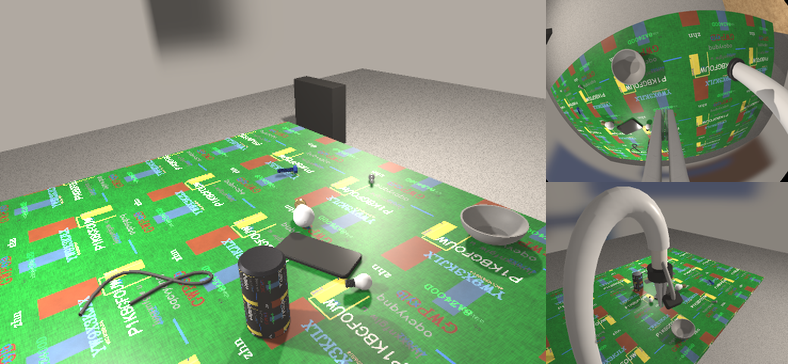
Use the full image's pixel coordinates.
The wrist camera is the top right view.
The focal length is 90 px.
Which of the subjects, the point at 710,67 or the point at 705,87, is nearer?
the point at 710,67

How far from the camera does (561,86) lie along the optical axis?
0.30 m

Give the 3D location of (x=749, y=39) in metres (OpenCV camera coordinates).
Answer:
(0.331, -0.200, 0.221)

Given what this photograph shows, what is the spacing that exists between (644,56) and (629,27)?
107mm

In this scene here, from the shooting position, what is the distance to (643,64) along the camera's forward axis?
0.26m

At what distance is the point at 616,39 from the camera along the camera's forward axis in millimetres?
232

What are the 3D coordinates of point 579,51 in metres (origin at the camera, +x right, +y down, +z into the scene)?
(-1.518, -0.682, 0.985)

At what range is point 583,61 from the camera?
0.835 feet

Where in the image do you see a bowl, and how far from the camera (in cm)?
(628, 66), 27.8 cm

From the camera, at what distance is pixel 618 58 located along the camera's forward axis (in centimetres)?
24.7

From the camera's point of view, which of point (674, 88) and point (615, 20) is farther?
point (615, 20)

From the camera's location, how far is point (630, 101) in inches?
13.82

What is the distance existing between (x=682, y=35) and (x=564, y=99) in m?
0.81

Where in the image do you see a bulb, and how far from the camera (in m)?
[647, 127], 0.397 m

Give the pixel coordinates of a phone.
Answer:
[630, 126]

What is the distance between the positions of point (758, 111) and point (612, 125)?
947 mm

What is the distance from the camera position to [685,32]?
0.23m

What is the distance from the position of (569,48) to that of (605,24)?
3.279ft

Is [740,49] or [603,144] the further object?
[603,144]

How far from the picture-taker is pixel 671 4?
2.593ft
